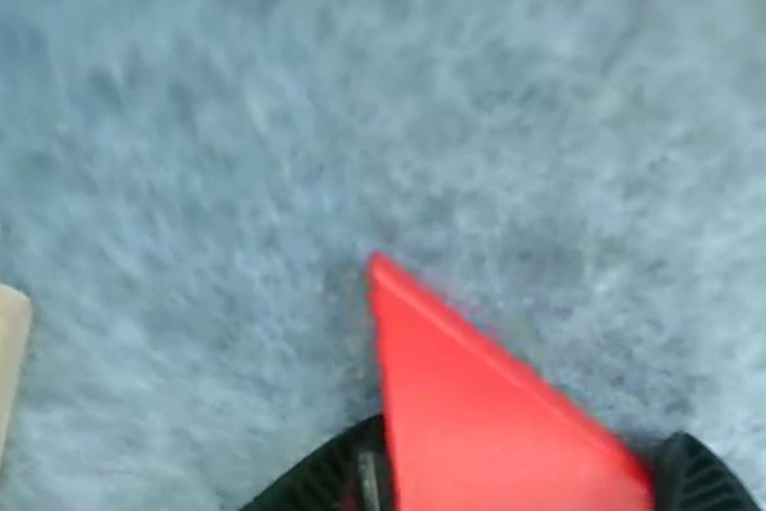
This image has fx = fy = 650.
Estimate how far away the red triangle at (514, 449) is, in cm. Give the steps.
True size ≈ 3.6 cm
Endpoints: (393, 462), (614, 439)
Size in the image = √((614 − 393)² + (462 − 439)²) = 222 px
Distance from the camera = focal length × true size ÷ size in the image = 650 × 3.6 ÷ 222 = 10.5 cm
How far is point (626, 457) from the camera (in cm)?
10.8
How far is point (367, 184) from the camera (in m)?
0.099
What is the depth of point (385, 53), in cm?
9.0
